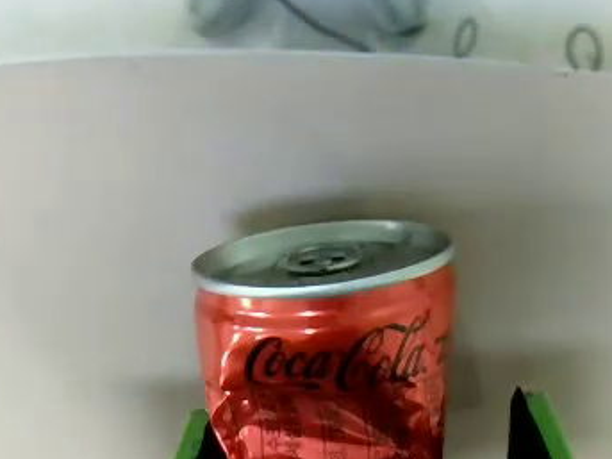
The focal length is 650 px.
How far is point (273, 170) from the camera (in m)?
0.147
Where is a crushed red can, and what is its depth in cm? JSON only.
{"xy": [322, 318], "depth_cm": 10.4}
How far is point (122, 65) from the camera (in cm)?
14.1
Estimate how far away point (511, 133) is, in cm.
14.3
